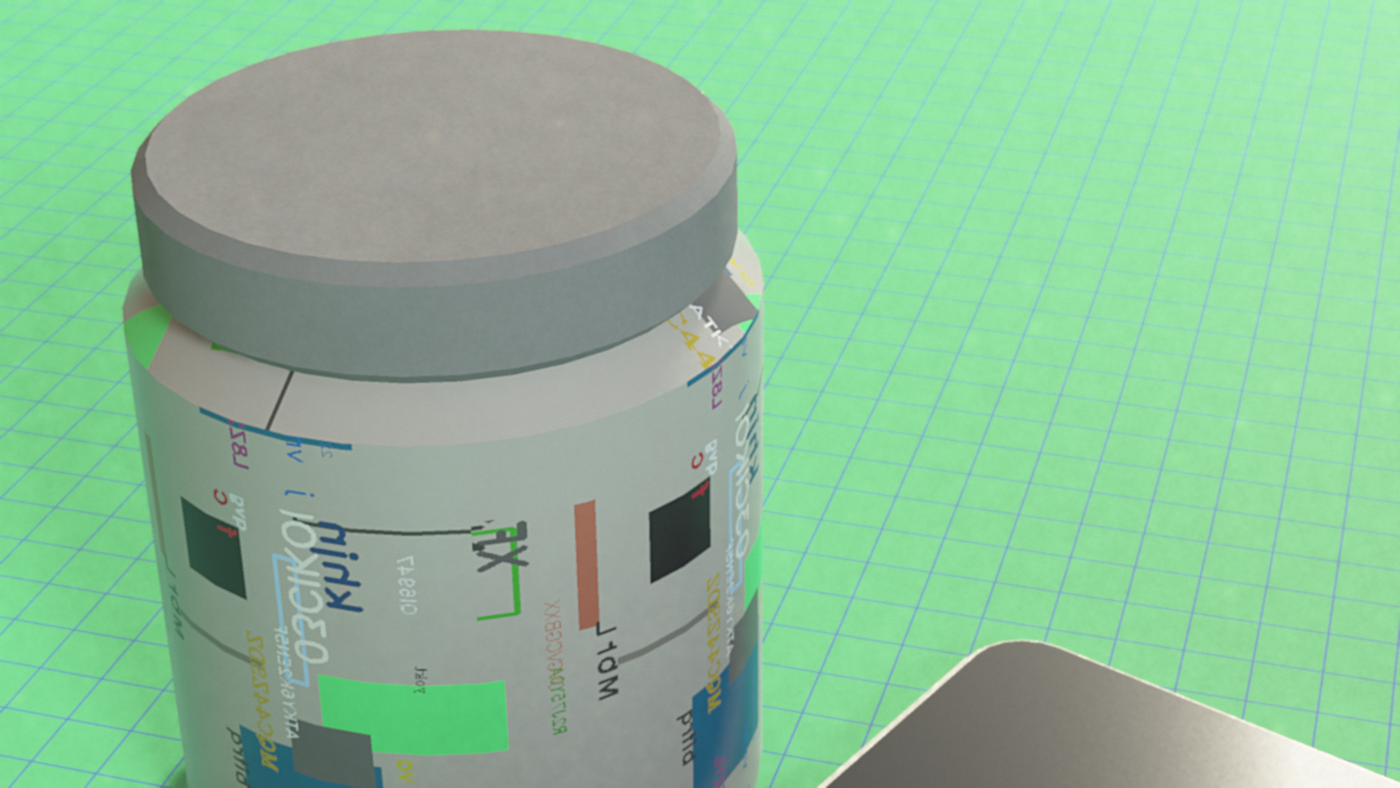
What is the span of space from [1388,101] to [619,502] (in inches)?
12.55

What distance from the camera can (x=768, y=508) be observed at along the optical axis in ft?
1.34

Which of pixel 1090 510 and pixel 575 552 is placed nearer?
pixel 575 552

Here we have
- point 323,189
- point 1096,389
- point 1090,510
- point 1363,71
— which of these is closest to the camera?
point 323,189

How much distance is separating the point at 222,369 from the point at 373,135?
0.04 meters

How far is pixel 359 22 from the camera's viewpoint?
0.60 meters

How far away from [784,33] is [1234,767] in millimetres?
293

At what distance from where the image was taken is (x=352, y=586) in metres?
0.28

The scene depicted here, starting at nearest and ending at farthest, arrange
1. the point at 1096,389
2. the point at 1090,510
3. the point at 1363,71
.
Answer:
the point at 1090,510, the point at 1096,389, the point at 1363,71

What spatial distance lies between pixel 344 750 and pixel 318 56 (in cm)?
8.9

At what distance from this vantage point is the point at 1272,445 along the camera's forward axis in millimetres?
424

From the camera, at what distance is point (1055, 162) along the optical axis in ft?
1.72

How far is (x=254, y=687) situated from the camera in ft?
0.98

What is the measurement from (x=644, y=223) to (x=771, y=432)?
0.15 metres

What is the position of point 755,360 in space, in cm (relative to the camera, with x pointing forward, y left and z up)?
(30.4, -0.7, 0.4)

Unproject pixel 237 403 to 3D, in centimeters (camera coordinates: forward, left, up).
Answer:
(28.1, 5.2, -0.1)

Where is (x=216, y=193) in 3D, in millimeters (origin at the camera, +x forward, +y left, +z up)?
(285, 55, 23)

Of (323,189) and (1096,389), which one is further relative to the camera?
(1096,389)

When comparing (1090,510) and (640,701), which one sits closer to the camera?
(640,701)

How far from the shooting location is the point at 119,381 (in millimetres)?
447

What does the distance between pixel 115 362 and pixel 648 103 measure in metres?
0.18

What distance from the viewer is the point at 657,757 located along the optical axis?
12.13 inches

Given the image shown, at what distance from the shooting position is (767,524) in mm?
404
